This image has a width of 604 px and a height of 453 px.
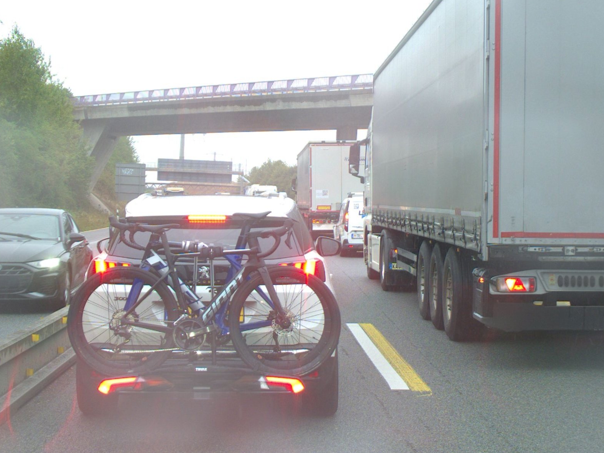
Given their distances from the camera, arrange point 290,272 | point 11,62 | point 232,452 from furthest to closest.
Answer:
1. point 11,62
2. point 290,272
3. point 232,452

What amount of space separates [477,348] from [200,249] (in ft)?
14.1

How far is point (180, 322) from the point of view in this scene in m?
7.87

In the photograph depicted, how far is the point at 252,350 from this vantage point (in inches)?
311

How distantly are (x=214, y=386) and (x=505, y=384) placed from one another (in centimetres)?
429

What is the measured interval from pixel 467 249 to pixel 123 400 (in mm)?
4646

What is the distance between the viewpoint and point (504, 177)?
1132 cm

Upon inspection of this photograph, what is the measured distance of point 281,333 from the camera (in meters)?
8.03

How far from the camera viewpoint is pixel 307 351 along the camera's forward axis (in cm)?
787

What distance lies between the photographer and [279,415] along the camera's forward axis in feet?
25.5

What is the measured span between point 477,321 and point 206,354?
14.4 feet

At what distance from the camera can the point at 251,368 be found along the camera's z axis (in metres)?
7.82

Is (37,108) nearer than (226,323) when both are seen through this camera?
No

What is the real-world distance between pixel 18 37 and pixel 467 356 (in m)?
67.3

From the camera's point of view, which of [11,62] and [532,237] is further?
[11,62]

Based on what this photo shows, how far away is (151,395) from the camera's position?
7.82 m

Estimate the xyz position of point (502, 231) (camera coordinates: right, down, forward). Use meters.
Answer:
(1.73, 0.05, 11.32)

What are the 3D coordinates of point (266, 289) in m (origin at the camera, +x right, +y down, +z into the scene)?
(-0.21, 0.37, 7.88)

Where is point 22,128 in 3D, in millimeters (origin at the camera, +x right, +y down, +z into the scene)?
(-14074, -4905, 66057)

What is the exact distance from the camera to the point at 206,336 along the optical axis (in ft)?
25.9

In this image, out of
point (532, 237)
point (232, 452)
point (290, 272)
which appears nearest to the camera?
point (232, 452)

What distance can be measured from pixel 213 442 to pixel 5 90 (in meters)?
58.7

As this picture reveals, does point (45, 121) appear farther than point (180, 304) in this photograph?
Yes
